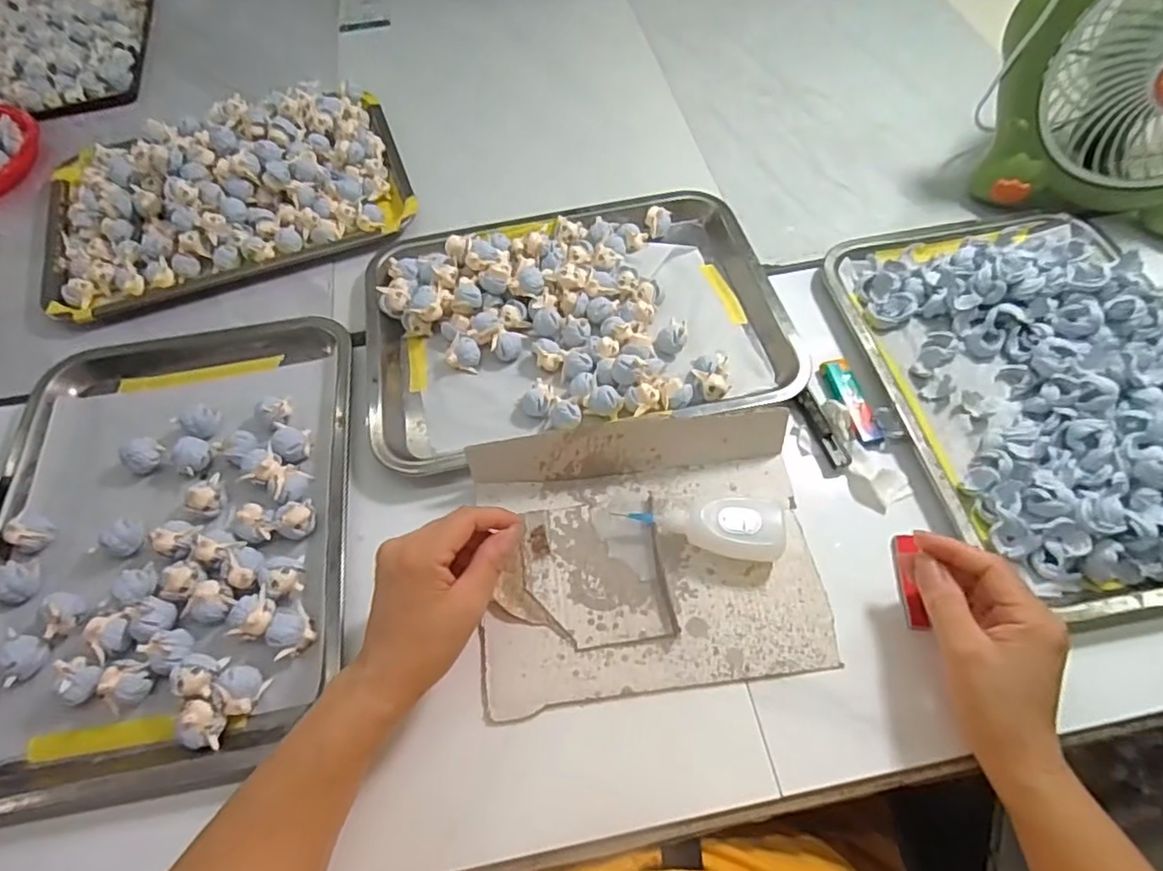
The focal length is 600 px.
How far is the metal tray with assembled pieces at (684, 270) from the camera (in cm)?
52.4
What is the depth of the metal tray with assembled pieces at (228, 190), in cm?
62.1
